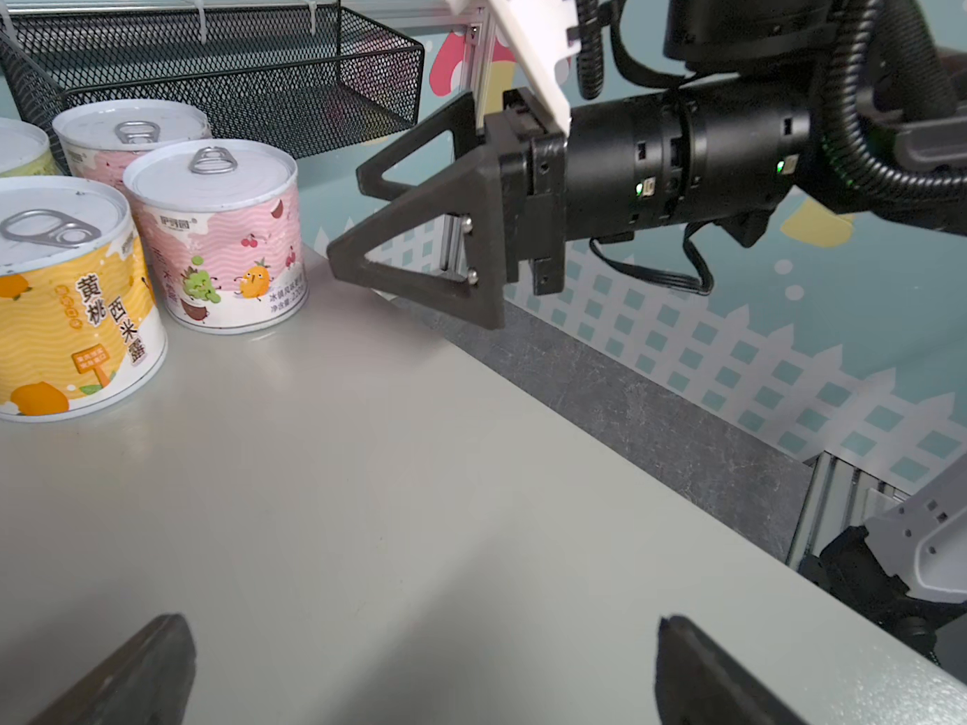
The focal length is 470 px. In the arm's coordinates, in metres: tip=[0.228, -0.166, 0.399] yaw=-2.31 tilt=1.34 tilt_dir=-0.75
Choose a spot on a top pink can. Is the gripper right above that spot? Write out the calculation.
Top pink can: at (105, 132)
Where the gripper would land: (405, 722)
Gap right in the picture ≈ -0.163 m
Gap up in the picture ≈ 0.223 m
Picture right, in the arm's axes = (cos(yaw), sin(yaw)) = (cos(-2.31), sin(-2.31)) = (-0.674, -0.739)
Picture up, in the arm's axes = (-sin(yaw), cos(yaw)) = (0.739, -0.674)
Move = gap right × picture right + gap up × picture up = -0.163 × (-0.674, -0.739) + 0.223 × (0.739, -0.674) = (0.275, -0.030) m
Goal = tip + move = (0.228, -0.166) + (0.275, -0.030) = (0.503, -0.196) m
Length of the move = √(0.275² + (-0.030)²) = 0.277 m
Lined up (within 0.02 m)? 0.277 ≥ 0.02, so no
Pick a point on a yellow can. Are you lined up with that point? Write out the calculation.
Yellow can: at (17, 259)
Where the gripper would land: (405, 722)
Gap right in the picture ≈ -0.133 m
Gap up in the picture ≈ 0.102 m
Picture right, in the arm's axes = (cos(yaw), sin(yaw)) = (cos(-2.31), sin(-2.31)) = (-0.674, -0.739)
Picture up, in the arm's axes = (-sin(yaw), cos(yaw)) = (0.739, -0.674)
Move = gap right × picture right + gap up × picture up = -0.133 × (-0.674, -0.739) + 0.102 × (0.739, -0.674) = (0.165, 0.030) m
Goal = tip + move = (0.228, -0.166) + (0.165, 0.030) = (0.393, -0.136) m
Length of the move = √(0.165² + 0.030²) = 0.168 m
Lined up (within 0.02 m)? 0.168 ≥ 0.02, so no
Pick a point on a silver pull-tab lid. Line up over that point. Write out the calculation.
Silver pull-tab lid: at (68, 233)
Where the gripper would land: (405, 722)
Gap right in the picture ≈ -0.128 m
Gap up in the picture ≈ 0.123 m
Picture right, in the arm's axes = (cos(yaw), sin(yaw)) = (cos(-2.31), sin(-2.31)) = (-0.674, -0.739)
Picture up, in the arm's axes = (-sin(yaw), cos(yaw)) = (0.739, -0.674)
Move = gap right × picture right + gap up × picture up = -0.128 × (-0.674, -0.739) + 0.123 × (0.739, -0.674) = (0.177, 0.012) m
Goal = tip + move = (0.228, -0.166) + (0.177, 0.012) = (0.405, -0.154) m
Length of the move = √(0.177² + 0.012²) = 0.177 m
Already lined up (within 0.02 m)? 0.177 ≥ 0.02, so no
